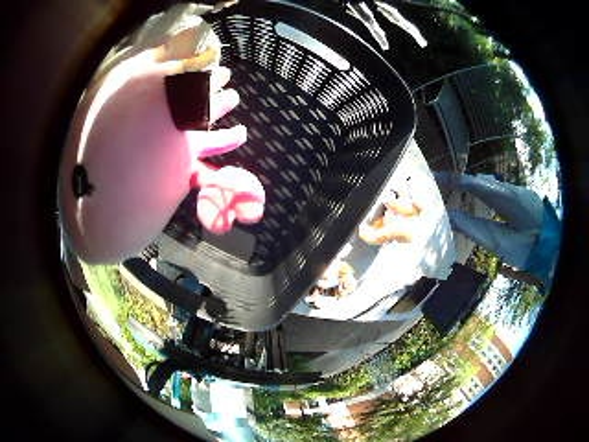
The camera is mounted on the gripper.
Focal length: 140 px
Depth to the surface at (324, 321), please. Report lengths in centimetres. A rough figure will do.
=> 115
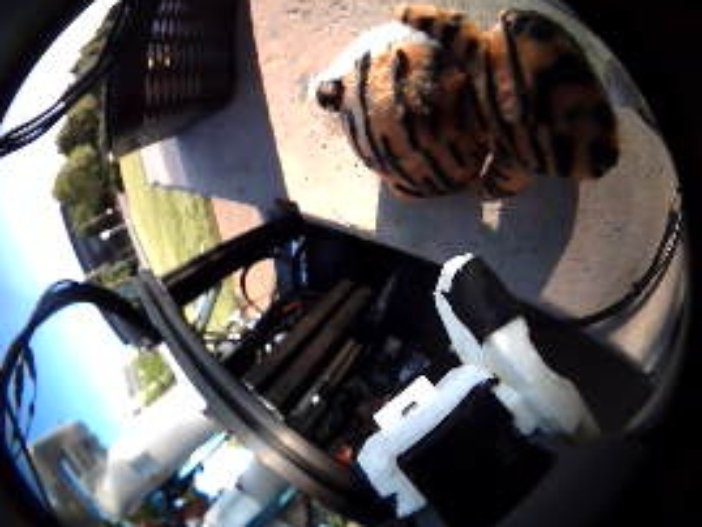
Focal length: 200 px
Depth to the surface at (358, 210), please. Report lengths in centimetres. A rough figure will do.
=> 19
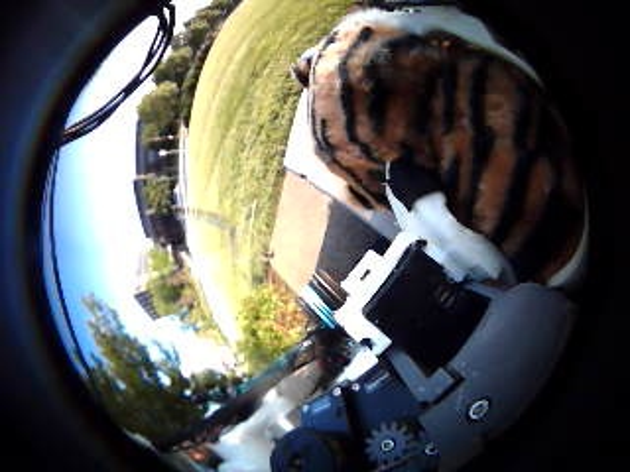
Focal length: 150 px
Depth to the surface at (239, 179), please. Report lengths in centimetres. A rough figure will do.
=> 228
